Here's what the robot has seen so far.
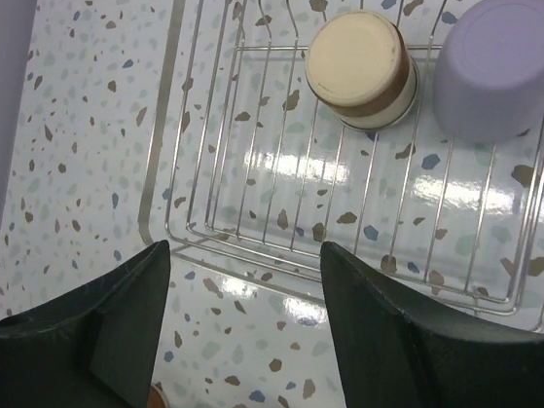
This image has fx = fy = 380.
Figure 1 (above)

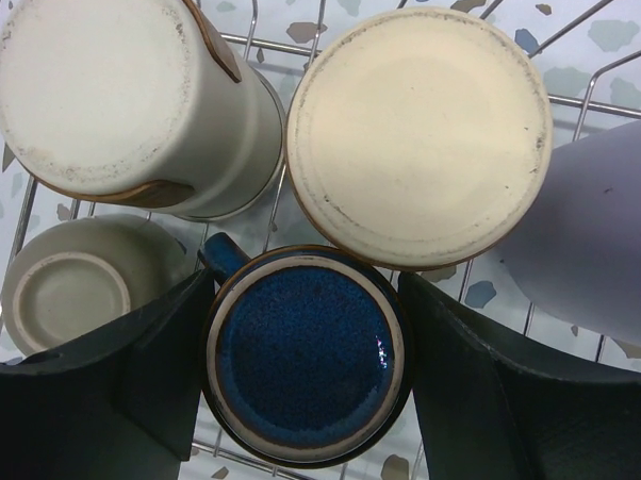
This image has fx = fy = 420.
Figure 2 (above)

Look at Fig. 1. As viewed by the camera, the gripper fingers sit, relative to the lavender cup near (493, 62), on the left.
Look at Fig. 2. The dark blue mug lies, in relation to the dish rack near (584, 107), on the left side of it in the image.
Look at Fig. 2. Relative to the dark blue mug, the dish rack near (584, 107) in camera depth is farther.
